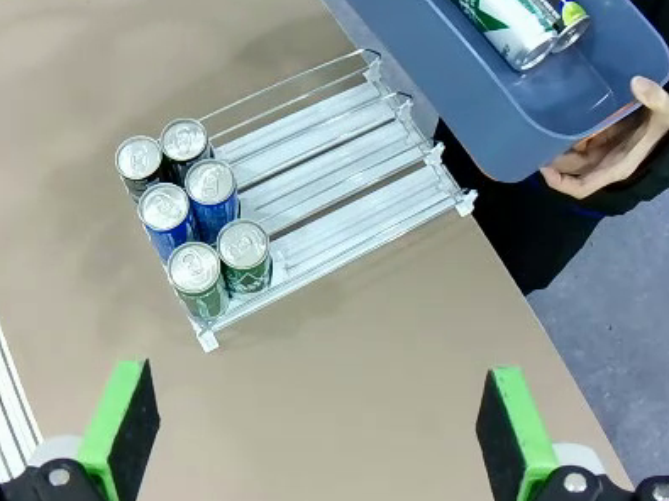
distance from camera to the dispenser seen at column 351, row 151?
A. 78 cm B. 158 cm
A
distance from camera to the spot at pixel column 635, row 303?
A. 365 cm B. 175 cm
B
distance from camera to the spot at pixel column 468, row 256?
A. 8 cm B. 75 cm C. 36 cm D. 17 cm
B
distance from camera to the spot at pixel column 605, row 388?
A. 166 cm B. 262 cm
A
distance from camera to the spot at pixel column 92, row 237?
A. 34 cm B. 16 cm C. 72 cm D. 8 cm
C
